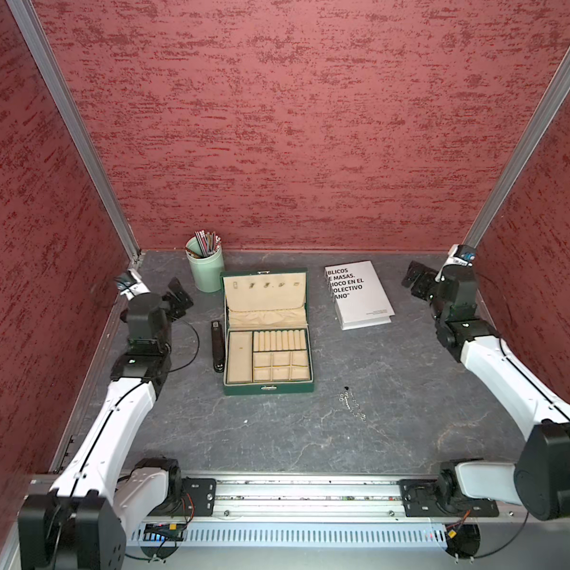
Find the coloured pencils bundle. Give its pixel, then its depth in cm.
(209, 242), 105.7 cm
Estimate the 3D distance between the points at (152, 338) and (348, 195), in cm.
75.1
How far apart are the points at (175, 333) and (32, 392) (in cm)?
36.0
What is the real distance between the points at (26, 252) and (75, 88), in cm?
42.9
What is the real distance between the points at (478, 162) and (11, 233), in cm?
118.3
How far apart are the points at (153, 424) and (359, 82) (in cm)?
96.9
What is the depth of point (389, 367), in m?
0.957
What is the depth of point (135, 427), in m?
0.519
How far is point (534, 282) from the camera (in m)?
0.936
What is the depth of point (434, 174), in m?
1.028
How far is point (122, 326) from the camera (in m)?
1.043
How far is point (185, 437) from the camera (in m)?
0.838
